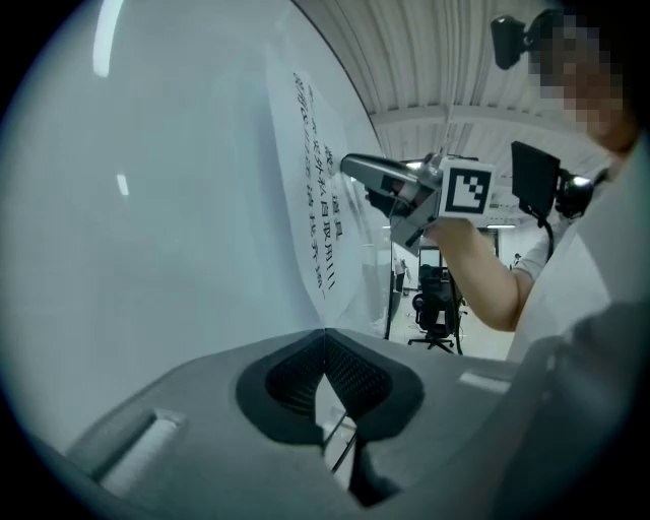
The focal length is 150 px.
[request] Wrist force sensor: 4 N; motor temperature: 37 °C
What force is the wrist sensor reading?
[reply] 4 N
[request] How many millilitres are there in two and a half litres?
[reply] There are 2,500 millilitres in two and a half litres.
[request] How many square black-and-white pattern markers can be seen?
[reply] Just one
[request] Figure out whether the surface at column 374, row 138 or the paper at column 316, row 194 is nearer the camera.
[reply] the paper at column 316, row 194
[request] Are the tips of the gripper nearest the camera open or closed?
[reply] The gripper's tips are closed together.
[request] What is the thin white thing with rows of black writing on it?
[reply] A sheet of paper
